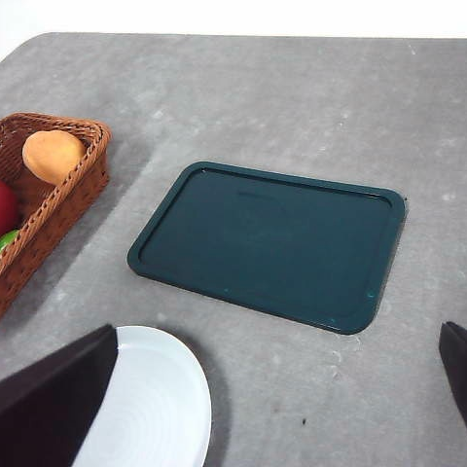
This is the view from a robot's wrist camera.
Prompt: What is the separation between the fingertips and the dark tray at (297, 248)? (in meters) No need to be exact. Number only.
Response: 0.31

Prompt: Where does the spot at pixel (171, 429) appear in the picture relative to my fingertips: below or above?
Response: Below.

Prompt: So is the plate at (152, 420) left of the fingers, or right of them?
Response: left

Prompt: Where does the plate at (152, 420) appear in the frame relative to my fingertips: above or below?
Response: Below.

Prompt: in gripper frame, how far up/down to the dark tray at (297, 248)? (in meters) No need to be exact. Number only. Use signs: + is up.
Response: -0.10

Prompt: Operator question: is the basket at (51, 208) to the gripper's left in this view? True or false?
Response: True.

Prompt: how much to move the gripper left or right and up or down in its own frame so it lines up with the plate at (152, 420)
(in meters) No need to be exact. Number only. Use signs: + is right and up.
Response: (-0.10, -0.20)

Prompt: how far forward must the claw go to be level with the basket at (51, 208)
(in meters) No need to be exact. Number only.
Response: 0.33

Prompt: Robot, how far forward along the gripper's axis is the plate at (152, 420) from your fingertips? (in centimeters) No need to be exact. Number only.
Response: 18

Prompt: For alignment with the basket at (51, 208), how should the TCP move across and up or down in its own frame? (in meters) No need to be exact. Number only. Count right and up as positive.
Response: (-0.24, -0.07)

